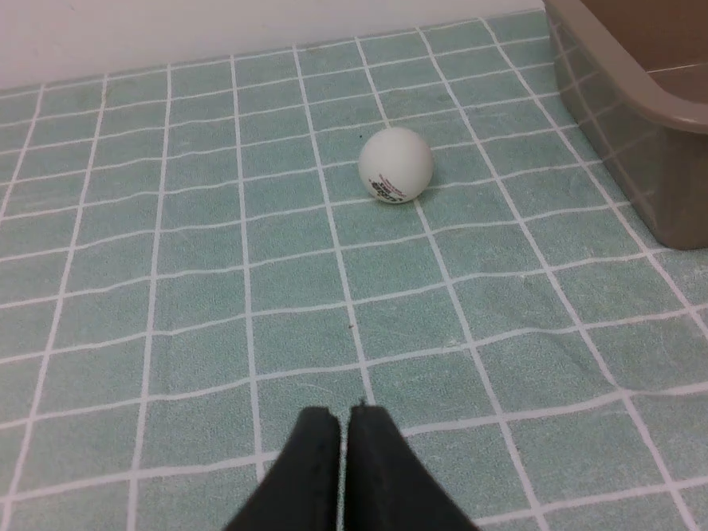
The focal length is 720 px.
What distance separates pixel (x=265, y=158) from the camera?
0.401 meters

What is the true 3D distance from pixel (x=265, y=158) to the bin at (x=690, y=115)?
0.221 meters

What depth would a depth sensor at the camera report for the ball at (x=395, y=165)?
0.353 meters

